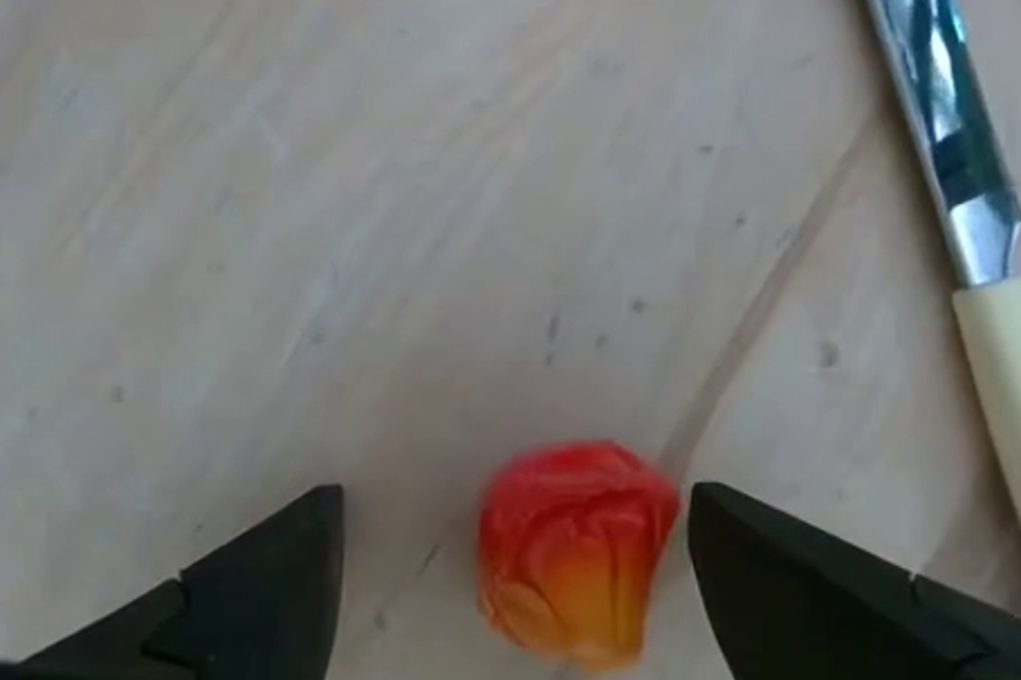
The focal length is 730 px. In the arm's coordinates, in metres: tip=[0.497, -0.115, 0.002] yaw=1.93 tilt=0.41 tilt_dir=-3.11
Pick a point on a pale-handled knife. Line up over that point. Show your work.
Pale-handled knife: at (1013, 398)
Going straight down, the gripper lands at: (512, 508)
Offset right in the image ≈ 0.077 m
Offset up in the image ≈ 0.016 m
Image right, in the arm's axes = (cos(yaw), sin(yaw)) = (cos(1.93), sin(1.93)) = (-0.352, 0.936)
Image up, in the arm's axes = (-sin(yaw), cos(yaw)) = (-0.936, -0.352)
Move = offset right × image right + offset up × image up = 0.077 × (-0.352, 0.936) + 0.016 × (-0.936, -0.352) = (-0.042, 0.066) m
Target = tip + move = (0.497, -0.115) + (-0.042, 0.066) = (0.455, -0.049) m
Distance to move = √((-0.042)² + 0.066²) = 0.078 m
Already lined up (within 0.02 m)? 0.078 ≥ 0.02, so no
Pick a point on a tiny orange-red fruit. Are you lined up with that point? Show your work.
Tiny orange-red fruit: at (577, 548)
Going straight down, the gripper lands at: (512, 508)
Offset right in the image ≈ 0.002 m
Offset up in the image ≈ -0.002 m
Image right, in the arm's axes = (cos(yaw), sin(yaw)) = (cos(1.93), sin(1.93)) = (-0.352, 0.936)
Image up, in the arm's axes = (-sin(yaw), cos(yaw)) = (-0.936, -0.352)
Move = offset right × image right + offset up × image up = 0.002 × (-0.352, 0.936) + (-0.002) × (-0.936, -0.352) = (0.001, 0.003) m
Target = tip + move = (0.497, -0.115) + (0.001, 0.003) = (0.498, -0.112) m
Distance to move = √(0.001² + 0.003²) = 0.003 m
Lined up (within 0.02 m)? 0.003 < 0.02, so yes
